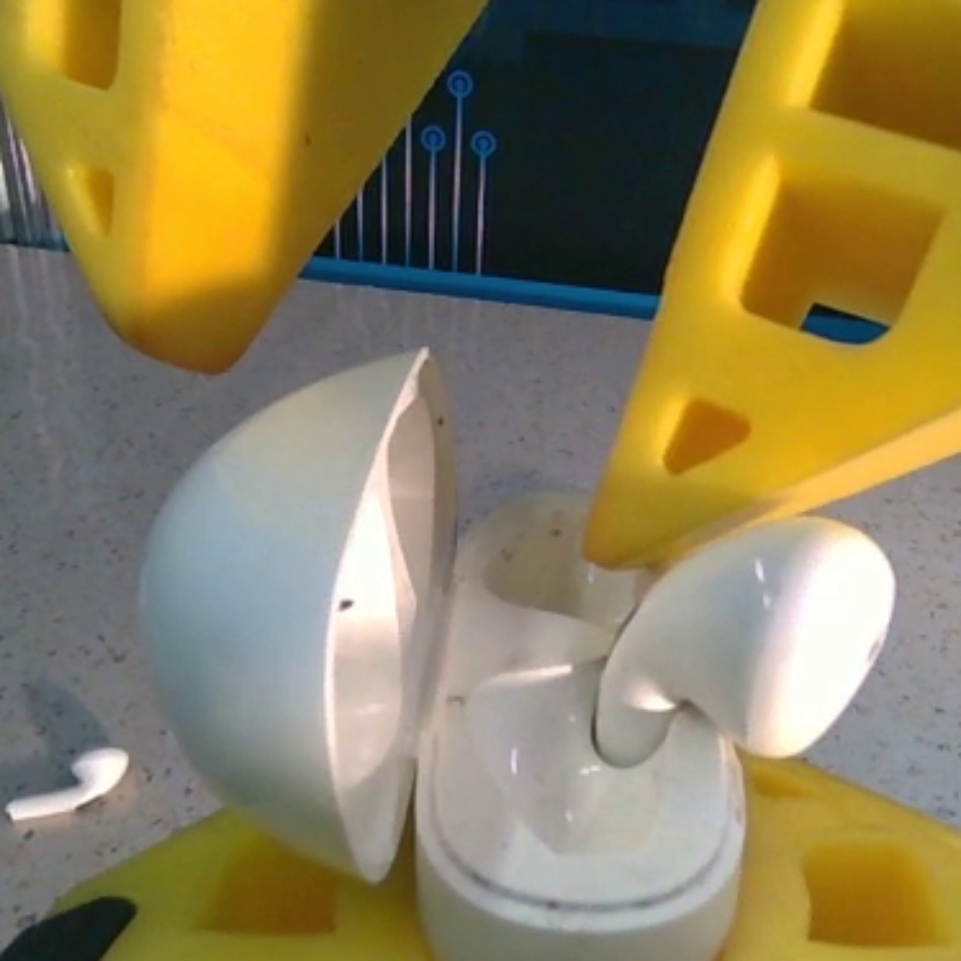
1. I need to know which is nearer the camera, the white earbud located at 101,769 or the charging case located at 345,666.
charging case
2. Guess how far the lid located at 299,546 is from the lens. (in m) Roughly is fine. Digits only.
0.06
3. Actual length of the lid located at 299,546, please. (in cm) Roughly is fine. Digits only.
3
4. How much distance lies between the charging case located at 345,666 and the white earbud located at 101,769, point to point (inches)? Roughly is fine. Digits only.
10
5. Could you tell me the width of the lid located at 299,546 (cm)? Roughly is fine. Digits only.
2
